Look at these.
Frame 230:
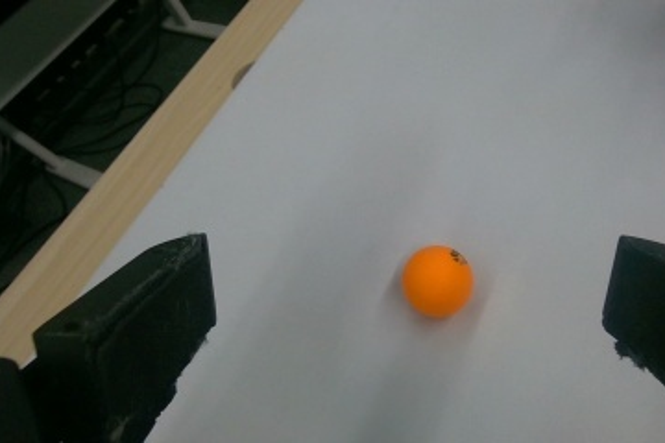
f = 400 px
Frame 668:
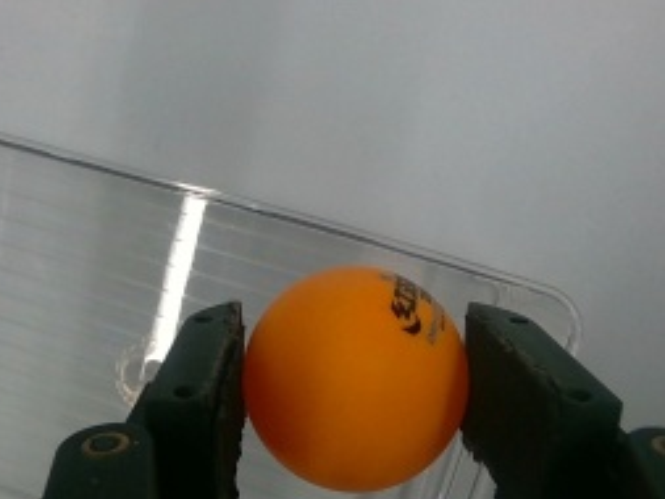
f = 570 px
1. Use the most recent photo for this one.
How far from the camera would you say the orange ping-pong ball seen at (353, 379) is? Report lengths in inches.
3.1
